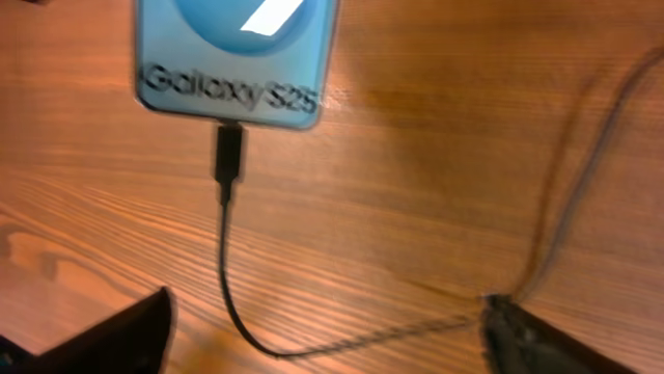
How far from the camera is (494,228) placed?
232mm

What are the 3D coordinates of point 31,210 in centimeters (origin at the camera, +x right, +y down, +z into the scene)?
(-42.7, 3.5, 47.9)

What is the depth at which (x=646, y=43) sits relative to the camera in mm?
191

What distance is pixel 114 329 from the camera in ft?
0.228

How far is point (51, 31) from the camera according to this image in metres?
0.420

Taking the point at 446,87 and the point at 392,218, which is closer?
the point at 446,87

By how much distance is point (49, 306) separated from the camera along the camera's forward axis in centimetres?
48.6

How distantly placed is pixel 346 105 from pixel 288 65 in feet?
0.458

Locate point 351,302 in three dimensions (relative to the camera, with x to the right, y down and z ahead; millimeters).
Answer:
(19, 98, 283)

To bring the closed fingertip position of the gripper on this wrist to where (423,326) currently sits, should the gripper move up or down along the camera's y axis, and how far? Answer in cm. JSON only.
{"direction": "down", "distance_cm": 7.4}

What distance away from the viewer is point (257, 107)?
5.26 inches

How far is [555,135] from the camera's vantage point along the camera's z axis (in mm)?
212

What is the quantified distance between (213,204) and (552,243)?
0.941ft

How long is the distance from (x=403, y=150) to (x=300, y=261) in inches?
5.21

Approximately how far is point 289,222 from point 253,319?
10.9cm

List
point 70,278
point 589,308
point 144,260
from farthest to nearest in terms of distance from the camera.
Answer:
1. point 70,278
2. point 144,260
3. point 589,308

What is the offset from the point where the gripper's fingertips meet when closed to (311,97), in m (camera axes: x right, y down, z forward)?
(-0.007, -0.071, 0.043)

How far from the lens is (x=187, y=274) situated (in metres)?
0.360

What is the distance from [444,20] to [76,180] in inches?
18.14

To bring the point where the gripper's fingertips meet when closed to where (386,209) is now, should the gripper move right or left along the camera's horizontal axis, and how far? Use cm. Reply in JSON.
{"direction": "right", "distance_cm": 4.5}

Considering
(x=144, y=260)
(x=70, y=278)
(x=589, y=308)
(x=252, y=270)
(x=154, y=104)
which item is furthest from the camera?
(x=70, y=278)

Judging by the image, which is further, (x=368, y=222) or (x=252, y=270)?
(x=252, y=270)

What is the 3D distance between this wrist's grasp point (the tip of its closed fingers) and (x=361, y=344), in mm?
214

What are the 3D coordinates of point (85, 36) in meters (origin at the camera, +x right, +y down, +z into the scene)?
(-0.288, -0.176, 0.395)

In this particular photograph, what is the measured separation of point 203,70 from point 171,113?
0.067 feet

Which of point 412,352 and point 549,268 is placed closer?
point 549,268

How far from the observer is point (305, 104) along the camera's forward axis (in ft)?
0.452
